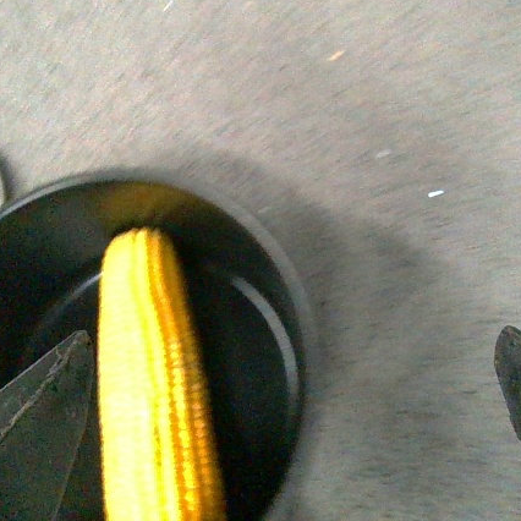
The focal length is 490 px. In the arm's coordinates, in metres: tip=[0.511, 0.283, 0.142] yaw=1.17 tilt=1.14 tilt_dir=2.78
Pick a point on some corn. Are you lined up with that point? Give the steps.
Corn: at (160, 465)
Where the gripper would land if it went straight down: (294, 433)
Gap right in the image ≈ -0.054 m
Gap up in the image ≈ -0.004 m
Image right, in the arm's axes = (cos(yaw), sin(yaw)) = (cos(1.17), sin(1.17)) = (0.390, 0.921)
Image up, in the arm's axes = (-sin(yaw), cos(yaw)) = (-0.921, 0.390)
Move = gap right * image right + gap up * image up = -0.054 * (0.390, 0.921) + (-0.004) * (-0.921, 0.390) = (-0.017, -0.051) m
Target = tip + move = (0.511, 0.283) + (-0.017, -0.051) = (0.494, 0.232) m
Length of the move = sqrt((-0.017)^2 + (-0.051)^2) = 0.054 m
Lined up (within 0.02 m)? 0.054 >= 0.02, so no
